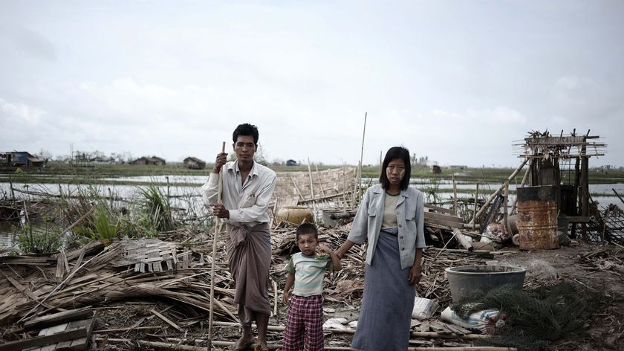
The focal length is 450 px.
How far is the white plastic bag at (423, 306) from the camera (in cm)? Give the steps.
Edges: (413, 304), (437, 308)
Physical size ≈ 27.3 cm
Apparent size = sqrt((437 - 413)^2 + (308 - 304)^2) = 24 px
Depth = focal length * physical size / apparent size = 450 * 27.3 / 24 = 511.9 cm
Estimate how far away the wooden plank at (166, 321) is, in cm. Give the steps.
Edges: (150, 309), (183, 331)
Physical size ≈ 39.3 cm
Apparent size = sqrt((183 - 150)^2 + (331 - 309)^2) = 40 px
Depth = focal length * physical size / apparent size = 450 * 39.3 / 40 = 442.1 cm
